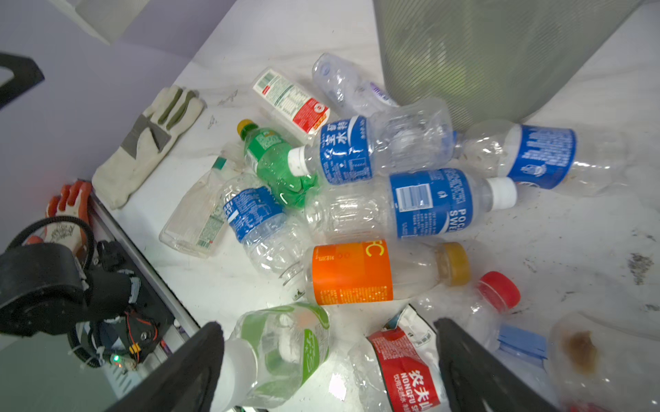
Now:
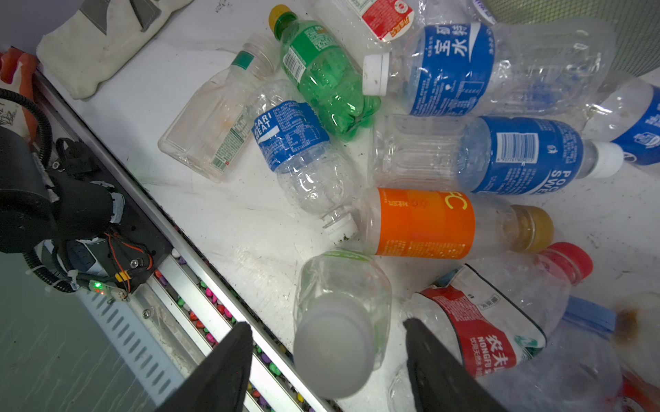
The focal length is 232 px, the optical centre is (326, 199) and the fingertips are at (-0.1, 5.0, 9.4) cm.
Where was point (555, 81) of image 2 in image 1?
[421, 145]
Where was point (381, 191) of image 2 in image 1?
[315, 249]
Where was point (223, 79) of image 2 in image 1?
[206, 179]
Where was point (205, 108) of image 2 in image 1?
[194, 202]
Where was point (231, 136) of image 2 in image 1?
[211, 221]
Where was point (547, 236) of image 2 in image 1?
[463, 270]
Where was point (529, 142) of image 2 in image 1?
[423, 192]
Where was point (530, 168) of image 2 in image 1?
[429, 212]
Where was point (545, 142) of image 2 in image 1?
[436, 190]
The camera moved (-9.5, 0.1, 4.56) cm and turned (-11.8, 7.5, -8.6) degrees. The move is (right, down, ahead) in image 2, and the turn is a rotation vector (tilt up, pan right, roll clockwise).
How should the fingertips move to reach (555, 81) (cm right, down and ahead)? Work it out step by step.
Same point in image 1: (421, 145)
Lens distortion: small
Without the rotation = (421, 145) rotated by (11.8, -7.5, 8.6) degrees = (403, 109)
Shift in x = 403 - 555 = -152 px
Pixels from centre = 403 - 326 = 77 px
Depth = (focal length · move right - pixels from centre · move ahead) / shift = (232 · (-9.5) - 77 · 4.56) / (-152) = (-2204 - 351.12) / (-152) = -2555.12 / (-152) = 16.8 cm
Right of the camera ≈ 16.7 cm
Down from the camera ≈ -8.1 cm
From the fingertips = (right, down, depth) - fingertips = (16.7, -8.1, 16.8) - (-0.1, 5.0, 9.4) = (16.8, -13.1, 7.4) cm
Between the fingers? no
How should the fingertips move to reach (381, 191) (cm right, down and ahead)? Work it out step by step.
Same point in image 1: (315, 249)
Lens distortion: small
Without the rotation = (315, 249) rotated by (11.8, -7.5, 8.6) degrees = (281, 197)
Shift in x = 281 - 381 = -100 px
Pixels from centre = 281 - 326 = -45 px
Depth = (focal length · move right - pixels from centre · move ahead) / shift = (232 · (-9.5) - (-45) · 4.56) / (-100) = (-2204 - (-205.2)) / (-100) = -1998.8 / (-100) = 20.0 cm
Right of the camera = (x - centre x) · depth / focal length = (381 - 326) · 20.0 / 232 = 4.7 cm
Down from the camera = (y - centre y) · depth / focal length = (191 - 199) · 20.0 / 232 = -0.7 cm
From the fingertips = (right, down, depth) - fingertips = (4.7, -0.7, 20.0) - (-0.1, 5.0, 9.4) = (4.8, -5.7, 10.6) cm
Between the fingers? no
